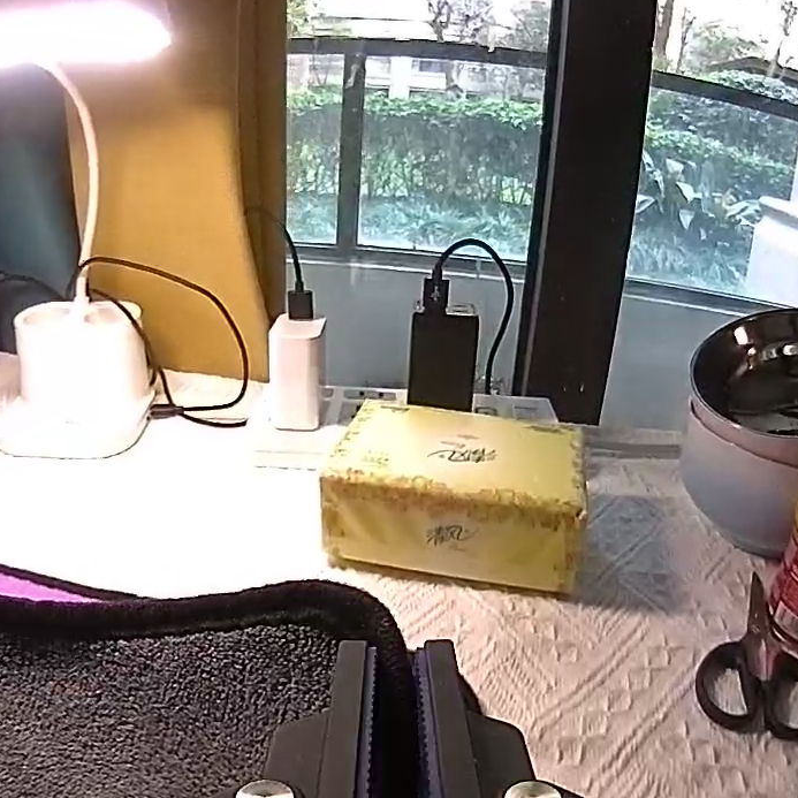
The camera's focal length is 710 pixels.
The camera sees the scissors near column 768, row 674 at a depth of 27cm.
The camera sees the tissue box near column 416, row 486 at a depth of 31cm.
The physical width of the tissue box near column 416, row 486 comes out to 12cm.
